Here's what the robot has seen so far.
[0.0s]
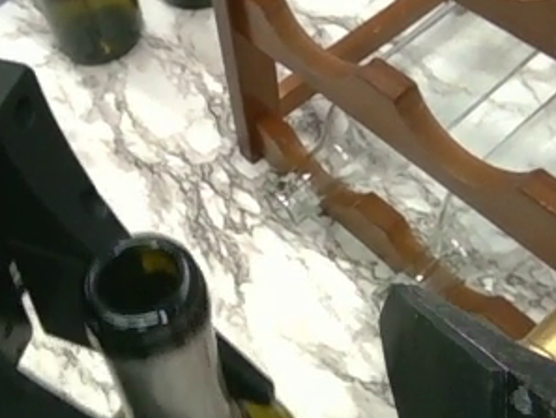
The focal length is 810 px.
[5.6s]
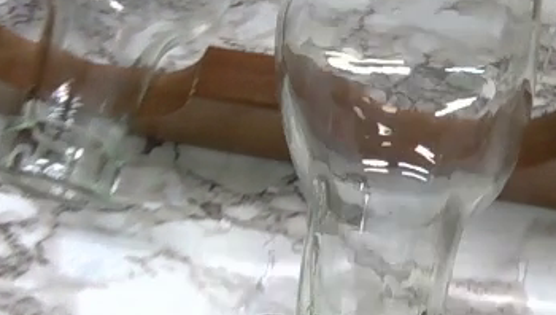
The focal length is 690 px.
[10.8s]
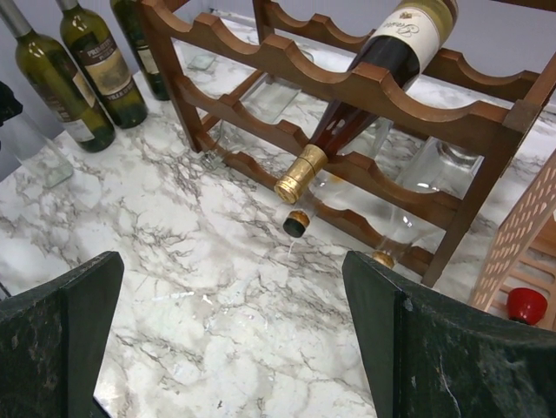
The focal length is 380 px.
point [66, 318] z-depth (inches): 3.8
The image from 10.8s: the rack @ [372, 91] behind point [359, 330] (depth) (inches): 7.2
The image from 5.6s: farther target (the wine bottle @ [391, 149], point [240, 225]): point [240, 225]
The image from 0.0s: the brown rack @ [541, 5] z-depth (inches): 11.0
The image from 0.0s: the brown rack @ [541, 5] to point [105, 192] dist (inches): 13.9
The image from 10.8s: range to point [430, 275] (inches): 17.9
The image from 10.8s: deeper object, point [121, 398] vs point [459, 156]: point [459, 156]
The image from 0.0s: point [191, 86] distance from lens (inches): 24.1
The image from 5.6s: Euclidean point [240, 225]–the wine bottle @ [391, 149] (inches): 3.6
